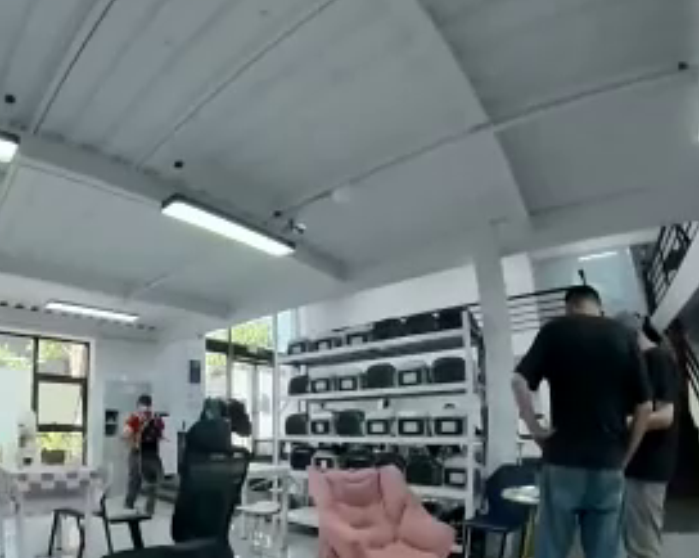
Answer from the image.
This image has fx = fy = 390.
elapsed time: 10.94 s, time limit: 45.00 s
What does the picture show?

It shows a bright indoor workspace with shelves of dark cases, several chairs and a few people standing.

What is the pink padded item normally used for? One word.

Sitting

Which has the larger distance to the camera, the surface at (222, 75) or the surface at (445, 384)?

The surface at (445, 384)

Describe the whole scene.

A white-ceilinged room with strip lights holds a tall white shelving unit filled with dark cases, with a pink padded chair and a black office chair in front. Two people in black tops stand on the right, and a person in red stands further back on the left near the windows.

Depth reading at the surface at (42, 111)?

1.80 metres

So how far away from us is the pink armchair at (386, 536) in this picture?

2.03 metres

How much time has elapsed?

10.94 s

What's the camera's distance to the surface at (312, 173)?

2.99 metres

